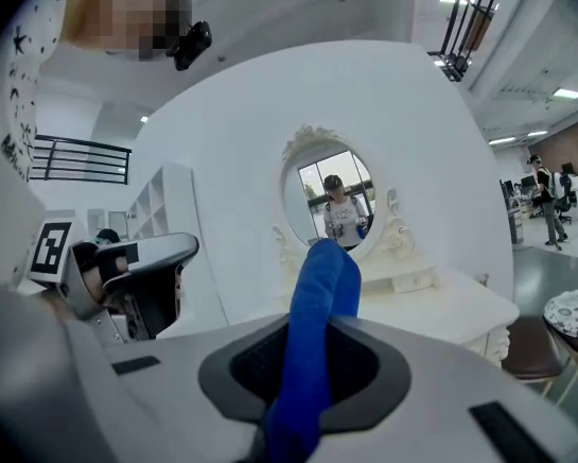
Comparing the blue cloth at <321, 319> and the dressing table at <432, 291>, the smaller distance from the camera belongs to the blue cloth.
The estimated depth of the spot at <164, 246> from the camera is 0.151 m.
Looking through the camera, the spot at <301, 88> is about 0.747 m away.
Along the optical axis, the spot at <197, 307> is offset behind the spot at <308, 375> by 0.924 m.
The camera depth at the spot at <311, 222> is 0.799 m.
Looking through the camera, the spot at <260, 341> is about 0.069 m away.
The distance from the camera to the spot at <264, 110> is 0.861 m.
